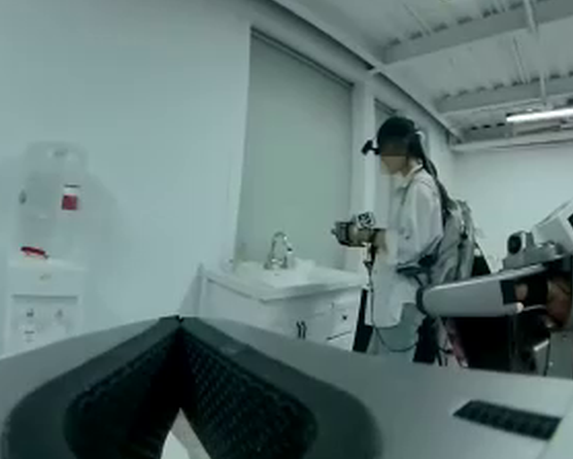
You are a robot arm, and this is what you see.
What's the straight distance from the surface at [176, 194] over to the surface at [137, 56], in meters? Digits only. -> 0.824
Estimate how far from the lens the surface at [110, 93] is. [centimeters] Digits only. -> 129.0
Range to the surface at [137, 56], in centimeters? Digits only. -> 137.0
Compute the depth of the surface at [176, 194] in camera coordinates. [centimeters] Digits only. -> 164.8
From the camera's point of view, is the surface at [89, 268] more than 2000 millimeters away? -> No.
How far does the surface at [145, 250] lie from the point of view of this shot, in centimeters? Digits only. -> 153.8
